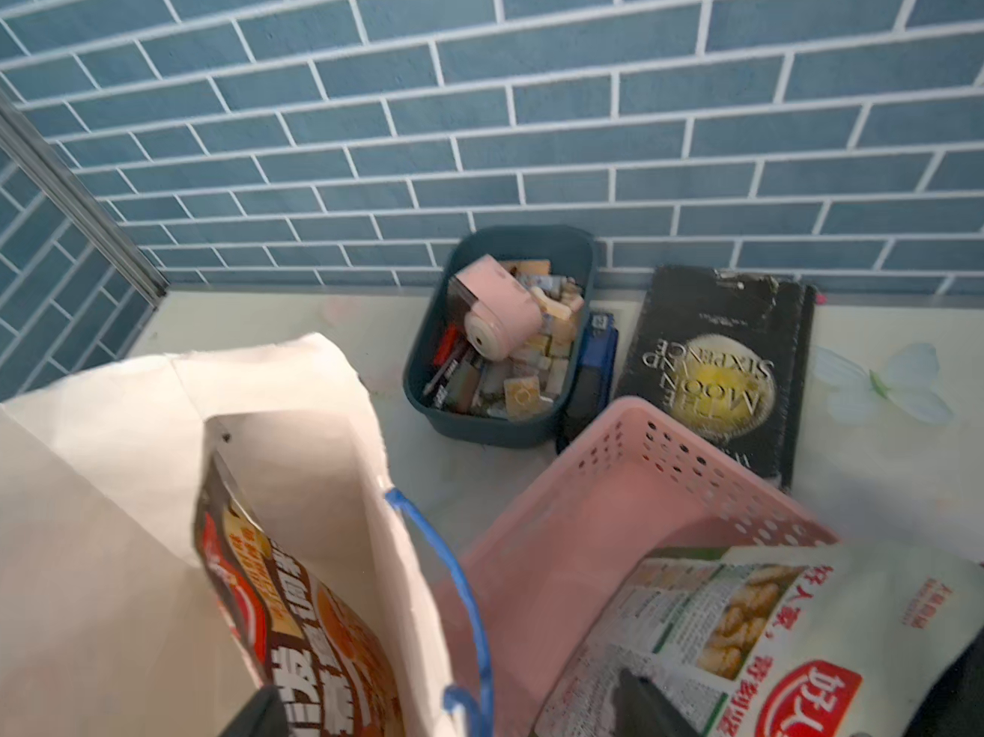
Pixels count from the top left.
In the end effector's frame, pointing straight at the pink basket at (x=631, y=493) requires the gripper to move down.
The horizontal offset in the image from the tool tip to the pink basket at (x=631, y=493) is 170 mm right.
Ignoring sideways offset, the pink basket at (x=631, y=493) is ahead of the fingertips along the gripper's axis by 317 mm.
